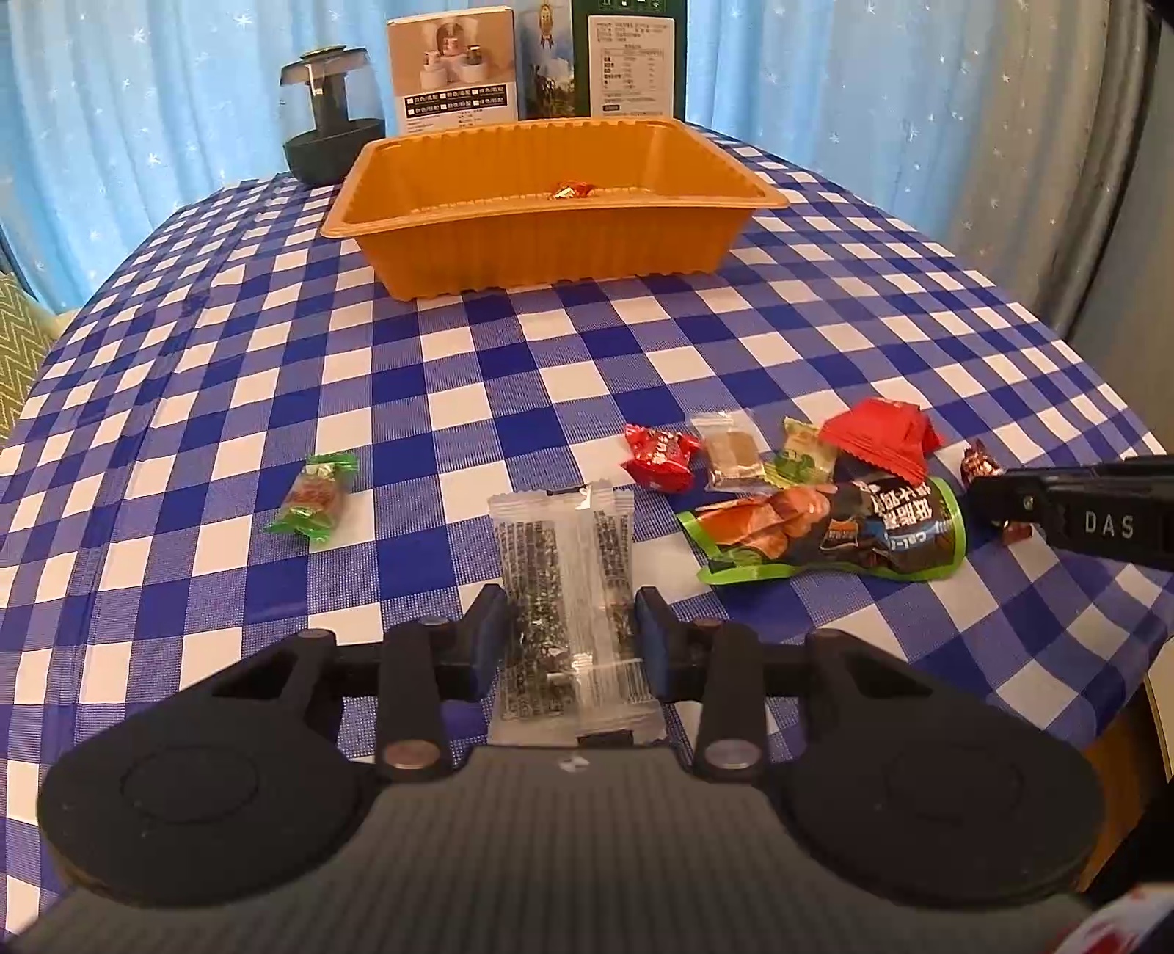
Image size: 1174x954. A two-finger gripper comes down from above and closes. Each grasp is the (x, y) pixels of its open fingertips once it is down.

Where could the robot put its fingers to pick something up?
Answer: [[599, 463], [719, 483]]

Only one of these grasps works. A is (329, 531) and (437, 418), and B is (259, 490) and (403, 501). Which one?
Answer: B

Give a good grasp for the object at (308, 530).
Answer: [[279, 495], [364, 512]]

